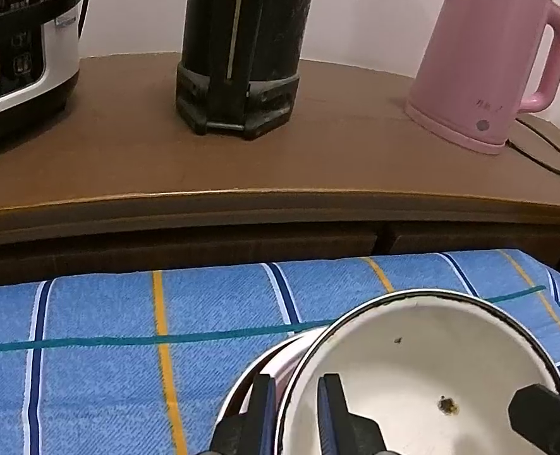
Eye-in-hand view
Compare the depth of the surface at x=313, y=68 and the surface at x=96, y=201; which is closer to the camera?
the surface at x=96, y=201
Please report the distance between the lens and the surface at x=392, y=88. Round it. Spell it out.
fifty-seven centimetres
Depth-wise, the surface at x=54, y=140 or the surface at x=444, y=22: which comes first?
the surface at x=54, y=140
